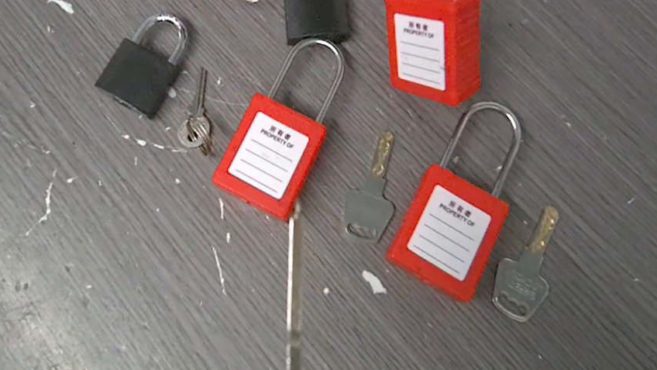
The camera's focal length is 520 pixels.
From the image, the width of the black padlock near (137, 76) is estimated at 3.3 cm.
